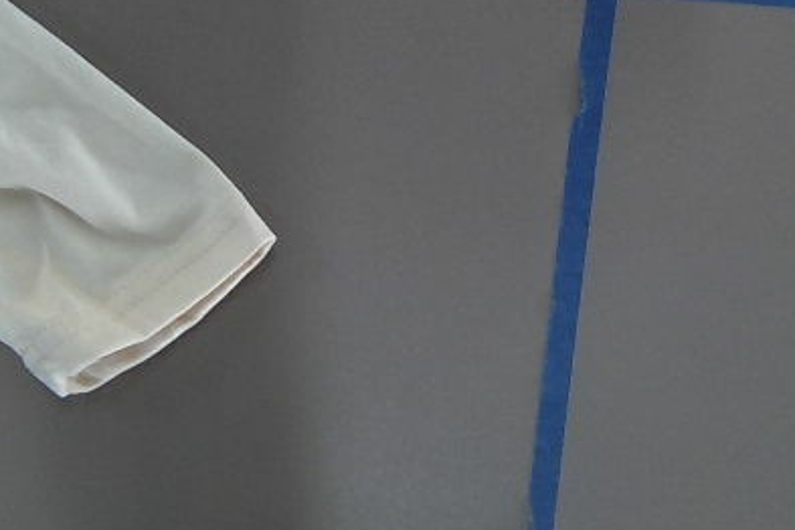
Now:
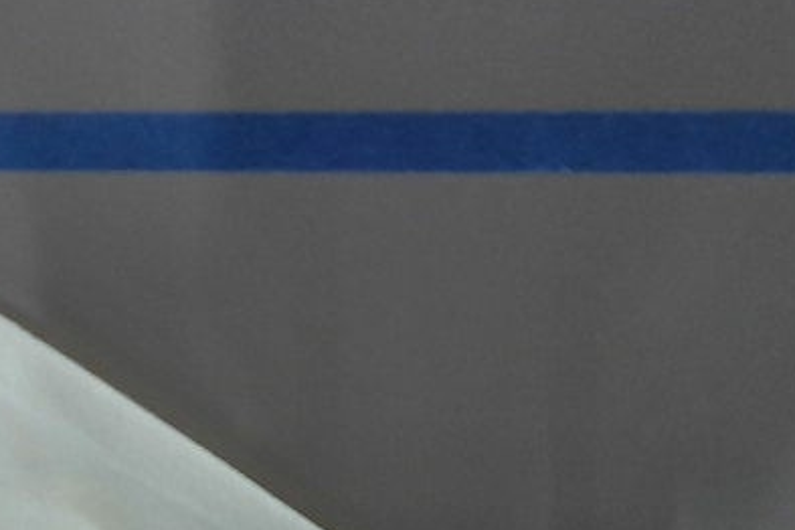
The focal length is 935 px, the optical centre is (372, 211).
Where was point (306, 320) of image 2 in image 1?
[193, 34]
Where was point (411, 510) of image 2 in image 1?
[240, 139]
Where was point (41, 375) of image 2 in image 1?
[52, 49]
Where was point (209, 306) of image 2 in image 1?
[143, 23]
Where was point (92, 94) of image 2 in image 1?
out of view
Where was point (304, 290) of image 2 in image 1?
[193, 17]
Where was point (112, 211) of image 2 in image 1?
out of view
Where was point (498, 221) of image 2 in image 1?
out of view
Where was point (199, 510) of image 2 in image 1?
[130, 126]
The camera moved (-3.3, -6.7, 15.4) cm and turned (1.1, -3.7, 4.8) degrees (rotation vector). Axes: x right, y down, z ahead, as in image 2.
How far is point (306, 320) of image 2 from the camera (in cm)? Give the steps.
Match in image 1: (193, 34)
Lens distortion: small
Corrected for the turn = (193, 34) rotated by (-1.1, 3.7, -4.8) degrees = (242, 67)
Parallax in y = 67 - 320 = -253 px
Pixels from centre = 67 - 211 = -144 px
Depth = (focal length * move down - pixels from centre * move ahead) / parallax = (935 * (-6.7) - (-144) * 15.4) / (-253) = (-6264.5 - (-2217.6)) / (-253) = -4046.9 / (-253) = 16.0 cm
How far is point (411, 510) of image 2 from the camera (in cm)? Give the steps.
Match in image 1: (240, 139)
Lens distortion: small
Corrected for the turn = (240, 139) rotated by (-1.1, 3.7, -4.8) degrees = (296, 166)
Parallax in y = 166 - 510 = -344 px
Pixels from centre = 166 - 211 = -45 px
Depth = (focal length * move down - pixels from centre * move ahead) / parallax = (935 * (-6.7) - (-45) * 15.4) / (-344) = (-6264.5 - (-693)) / (-344) = -5571.5 / (-344) = 16.2 cm
